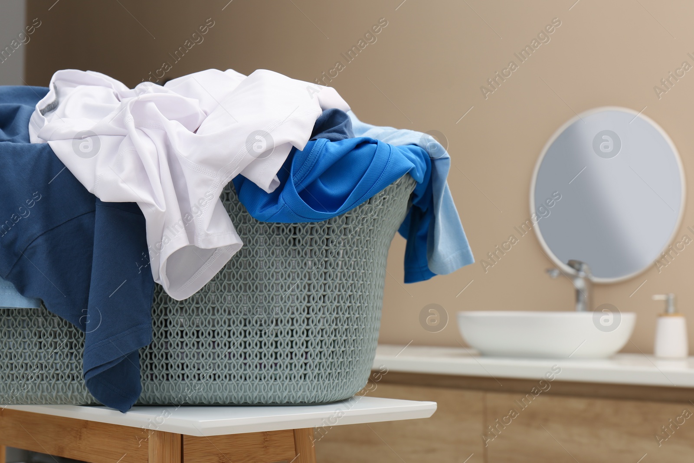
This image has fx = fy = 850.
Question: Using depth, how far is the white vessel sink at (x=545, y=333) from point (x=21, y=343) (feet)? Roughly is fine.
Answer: About 4ft

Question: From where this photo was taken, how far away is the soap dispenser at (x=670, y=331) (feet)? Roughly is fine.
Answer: About 7ft

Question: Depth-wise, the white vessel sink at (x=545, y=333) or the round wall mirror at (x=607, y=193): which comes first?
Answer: The white vessel sink

